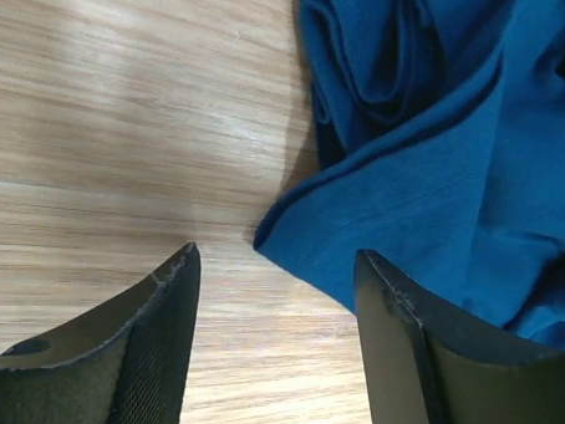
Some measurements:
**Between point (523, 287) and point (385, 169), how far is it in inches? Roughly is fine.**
4

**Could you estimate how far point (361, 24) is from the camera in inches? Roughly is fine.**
6

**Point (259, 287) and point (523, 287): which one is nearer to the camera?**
point (259, 287)

